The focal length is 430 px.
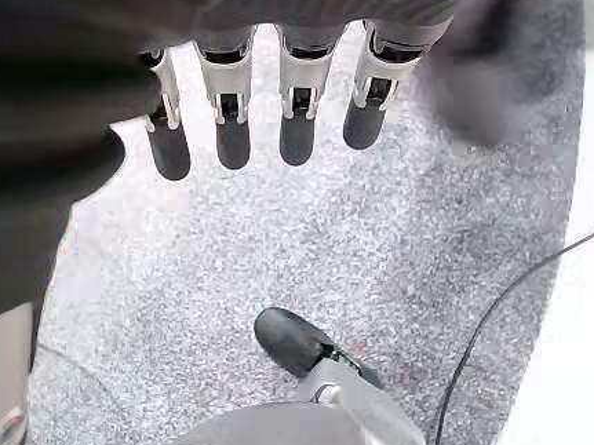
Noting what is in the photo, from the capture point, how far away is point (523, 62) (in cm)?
77.8

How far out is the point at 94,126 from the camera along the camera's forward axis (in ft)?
0.22

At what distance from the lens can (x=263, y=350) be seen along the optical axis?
2.056 feet

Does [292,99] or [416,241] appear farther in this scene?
[416,241]

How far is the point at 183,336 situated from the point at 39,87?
61.8 centimetres

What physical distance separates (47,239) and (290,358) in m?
0.56

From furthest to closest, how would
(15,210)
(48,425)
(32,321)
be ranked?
(48,425), (32,321), (15,210)

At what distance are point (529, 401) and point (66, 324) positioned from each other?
0.67m

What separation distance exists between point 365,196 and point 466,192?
0.496ft

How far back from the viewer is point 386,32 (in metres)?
0.12

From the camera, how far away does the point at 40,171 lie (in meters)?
0.06

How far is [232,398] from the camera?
606 mm

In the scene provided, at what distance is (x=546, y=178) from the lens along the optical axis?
2.334 ft

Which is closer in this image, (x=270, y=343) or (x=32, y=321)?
(x=32, y=321)

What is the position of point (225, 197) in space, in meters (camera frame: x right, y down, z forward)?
(-0.114, -0.038, 0.693)

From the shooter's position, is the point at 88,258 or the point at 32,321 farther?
the point at 88,258

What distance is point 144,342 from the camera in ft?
2.04

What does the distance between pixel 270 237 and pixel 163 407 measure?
0.970ft

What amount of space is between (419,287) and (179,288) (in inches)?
14.13

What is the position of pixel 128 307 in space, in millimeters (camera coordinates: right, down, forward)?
(-256, 131, 637)

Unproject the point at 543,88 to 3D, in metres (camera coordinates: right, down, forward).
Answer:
(0.393, -0.211, 0.762)

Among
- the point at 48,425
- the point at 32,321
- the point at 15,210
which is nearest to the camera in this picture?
the point at 15,210

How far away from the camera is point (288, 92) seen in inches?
6.30
